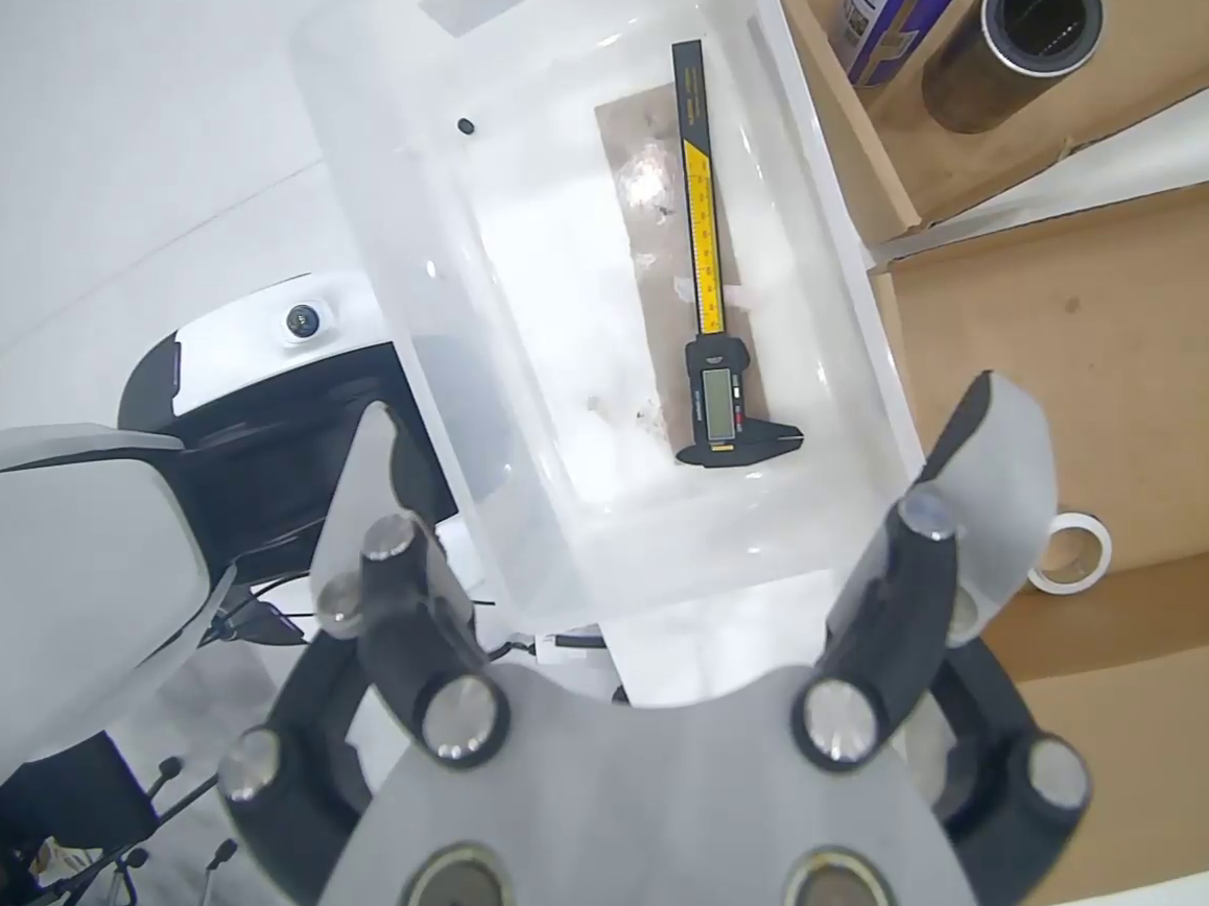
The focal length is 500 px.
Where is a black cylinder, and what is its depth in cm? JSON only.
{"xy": [1035, 25], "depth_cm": 20.3}
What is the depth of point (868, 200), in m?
0.225
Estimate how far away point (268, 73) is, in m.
1.079
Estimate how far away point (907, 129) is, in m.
0.260
